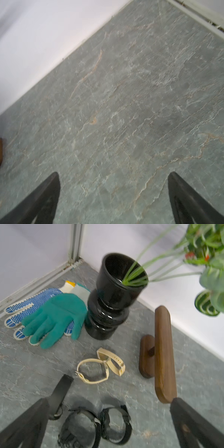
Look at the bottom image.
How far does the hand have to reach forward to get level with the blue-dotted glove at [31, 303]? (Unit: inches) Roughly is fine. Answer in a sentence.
To be level with the blue-dotted glove at [31, 303], the gripper must still advance 10 in.
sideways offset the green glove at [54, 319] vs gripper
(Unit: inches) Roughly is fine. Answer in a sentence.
The lateral shift required before the jaws line up with the green glove at [54, 319] is 5 in left.
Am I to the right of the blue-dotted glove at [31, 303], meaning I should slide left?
yes
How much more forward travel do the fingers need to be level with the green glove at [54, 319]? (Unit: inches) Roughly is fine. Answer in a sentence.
Projected onto the approach axis, the distance from the fingertips to the green glove at [54, 319] comes to 9 in.
